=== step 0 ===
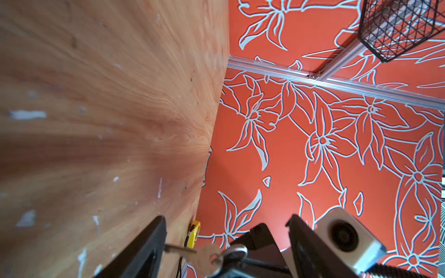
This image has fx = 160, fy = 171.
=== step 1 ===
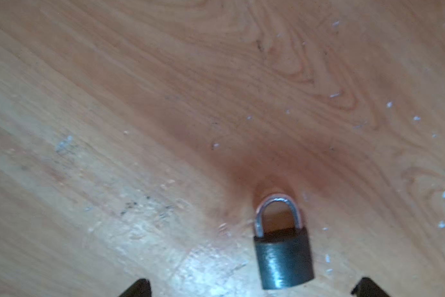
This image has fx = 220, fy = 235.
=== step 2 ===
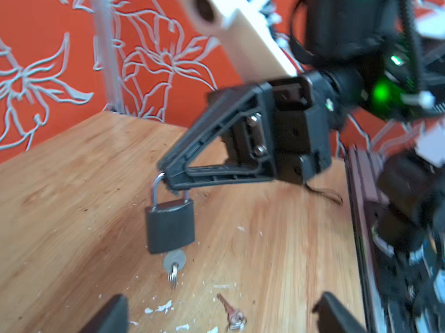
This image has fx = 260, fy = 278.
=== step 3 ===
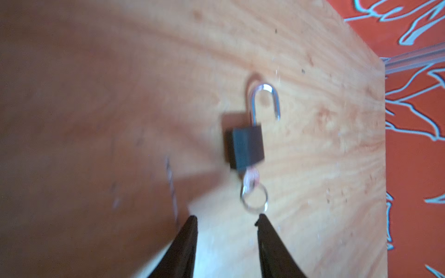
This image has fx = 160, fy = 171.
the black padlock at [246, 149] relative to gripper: 0.02 m right, 0.03 m up, 0.03 m forward
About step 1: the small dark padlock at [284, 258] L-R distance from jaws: 0.02 m right
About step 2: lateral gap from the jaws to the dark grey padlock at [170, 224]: 0.03 m left
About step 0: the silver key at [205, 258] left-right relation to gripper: left
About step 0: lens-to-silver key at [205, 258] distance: 0.10 m
